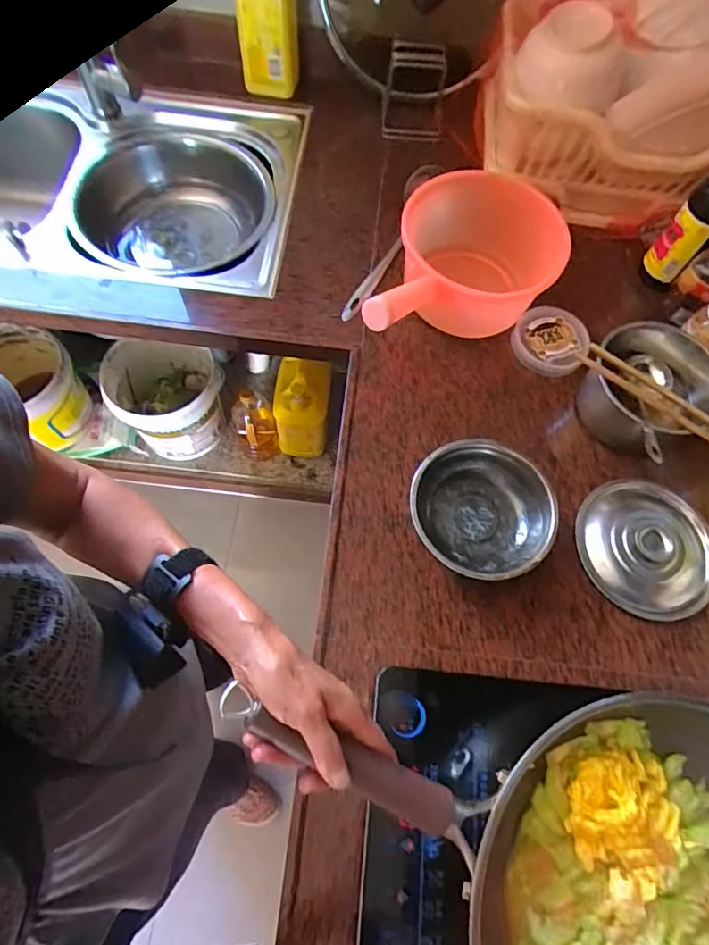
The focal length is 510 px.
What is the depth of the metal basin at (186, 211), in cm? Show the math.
Edges: (72, 202), (276, 202)
Real size: about 34.4 cm
Size in the image = 276 - 72 = 204 px
Depth = focal length * real size / size in the image = 510 * 34.4 / 204 = 86.0 cm
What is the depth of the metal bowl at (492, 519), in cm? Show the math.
Edges: (409, 510), (558, 510)
Real size: about 17.2 cm
Size in the image = 558 - 409 = 149 px
Depth = focal length * real size / size in the image = 510 * 17.2 / 149 = 58.9 cm
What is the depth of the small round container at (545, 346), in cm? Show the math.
Edges: (510, 342), (590, 342)
Real size: about 11.2 cm
Size in the image = 590 - 510 = 80 px
Depth = focal length * real size / size in the image = 510 * 11.2 / 80 = 71.4 cm
